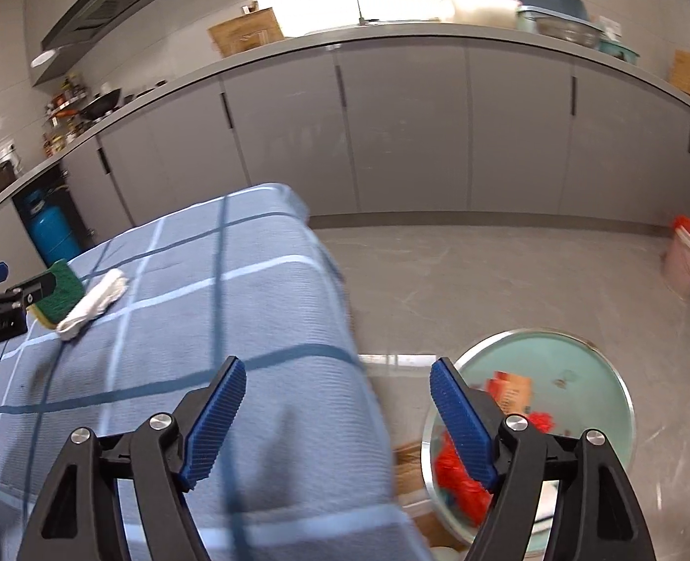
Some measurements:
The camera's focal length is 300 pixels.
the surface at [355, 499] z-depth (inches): 4
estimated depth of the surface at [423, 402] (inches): 25
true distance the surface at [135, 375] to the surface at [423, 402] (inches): 24
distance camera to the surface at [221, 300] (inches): 9
